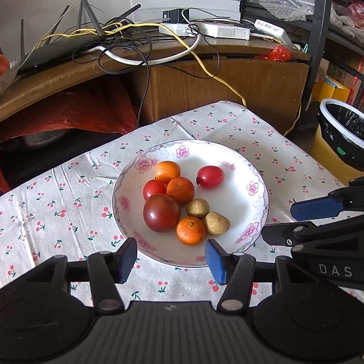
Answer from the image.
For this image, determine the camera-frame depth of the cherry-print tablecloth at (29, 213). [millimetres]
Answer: approx. 257 millimetres
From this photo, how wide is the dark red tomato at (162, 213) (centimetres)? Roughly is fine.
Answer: approx. 4 centimetres
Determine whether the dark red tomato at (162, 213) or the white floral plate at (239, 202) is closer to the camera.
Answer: the dark red tomato
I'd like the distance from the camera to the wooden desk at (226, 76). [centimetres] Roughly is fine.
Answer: approx. 36 centimetres
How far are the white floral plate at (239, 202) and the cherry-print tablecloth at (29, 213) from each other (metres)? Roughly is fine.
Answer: approx. 0.29 metres
